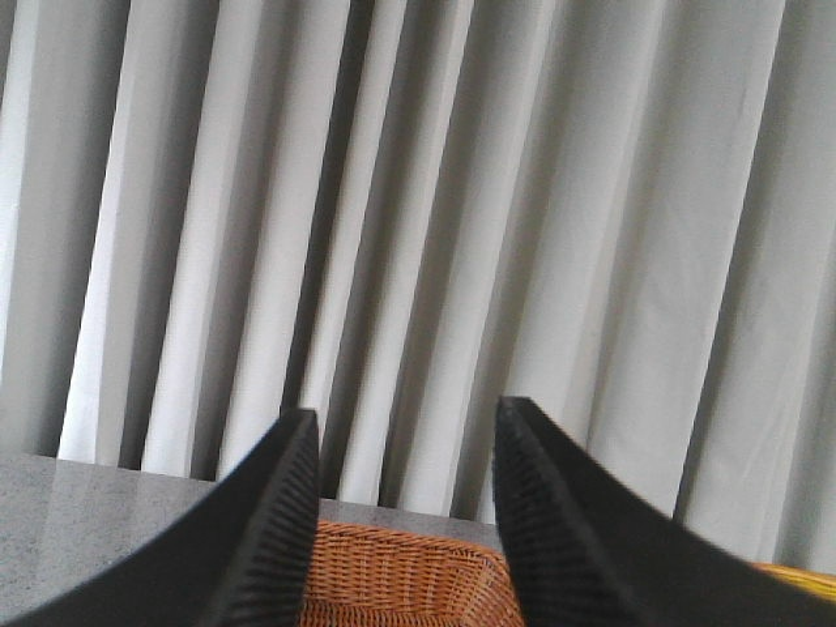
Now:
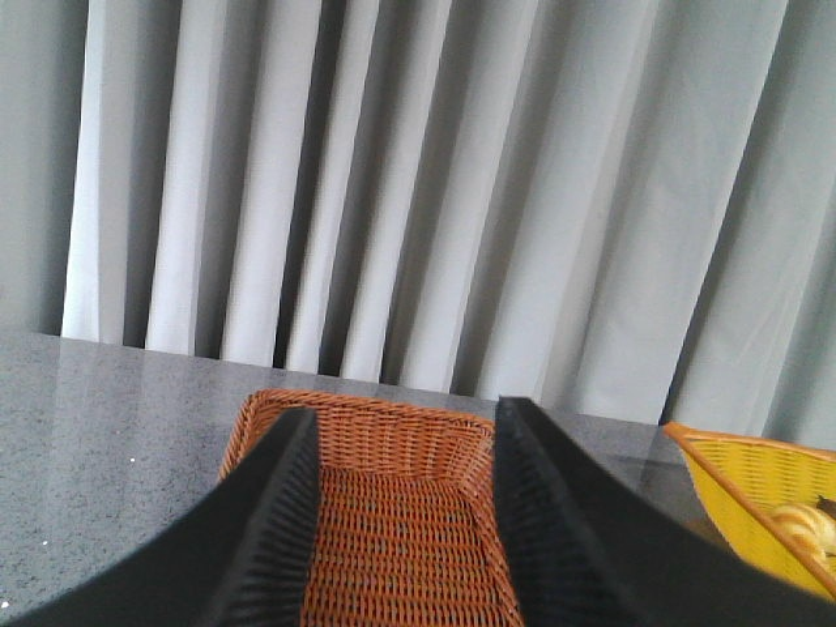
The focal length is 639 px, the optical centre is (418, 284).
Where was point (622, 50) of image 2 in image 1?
[607, 181]
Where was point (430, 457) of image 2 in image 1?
[430, 590]
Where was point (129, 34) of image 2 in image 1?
[148, 168]
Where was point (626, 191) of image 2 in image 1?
[618, 310]
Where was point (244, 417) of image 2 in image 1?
hidden
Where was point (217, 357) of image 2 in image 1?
[213, 478]
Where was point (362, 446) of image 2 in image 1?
[359, 578]
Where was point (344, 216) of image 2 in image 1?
[344, 334]
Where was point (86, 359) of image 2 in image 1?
[81, 483]
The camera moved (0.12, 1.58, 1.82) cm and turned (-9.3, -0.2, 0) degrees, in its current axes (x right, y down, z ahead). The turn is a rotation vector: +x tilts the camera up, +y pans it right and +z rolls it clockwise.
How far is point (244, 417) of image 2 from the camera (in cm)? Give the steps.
Match in image 1: hidden, so can't triangulate
Estimated depth ≈ 51.6 cm
